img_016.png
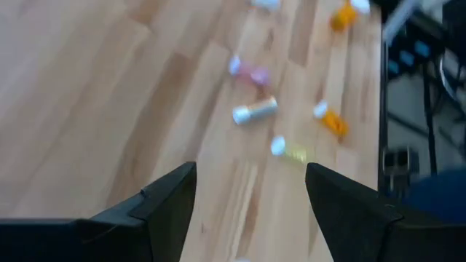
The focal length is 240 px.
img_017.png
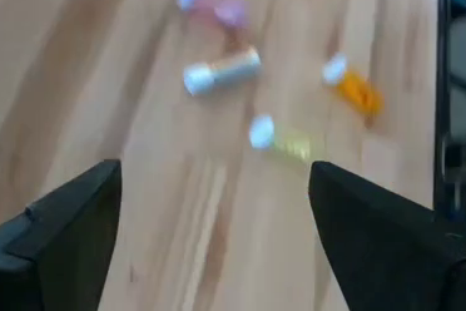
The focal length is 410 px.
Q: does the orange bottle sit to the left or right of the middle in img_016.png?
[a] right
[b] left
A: [a] right
